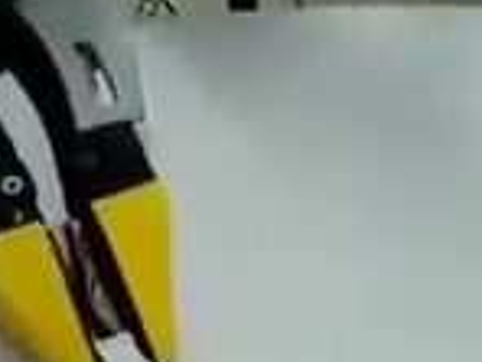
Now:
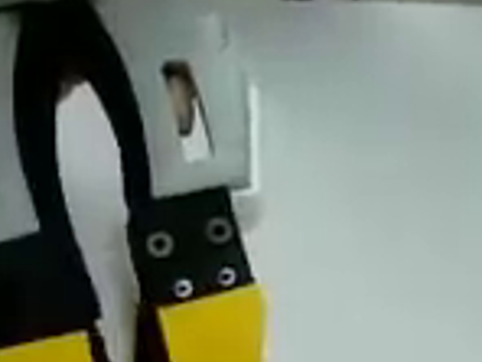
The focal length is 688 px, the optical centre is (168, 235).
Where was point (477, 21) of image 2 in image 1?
[421, 20]
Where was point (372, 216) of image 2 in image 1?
[307, 212]
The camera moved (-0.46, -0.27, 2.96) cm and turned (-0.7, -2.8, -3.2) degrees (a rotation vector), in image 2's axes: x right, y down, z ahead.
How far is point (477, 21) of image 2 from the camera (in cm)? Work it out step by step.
Match in image 1: (421, 20)
Lens distortion: too large to triangulate
Estimated depth: about 53.9 cm
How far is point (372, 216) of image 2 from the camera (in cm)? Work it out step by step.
Match in image 1: (307, 212)
Lens distortion: too large to triangulate
Estimated depth: about 25.5 cm
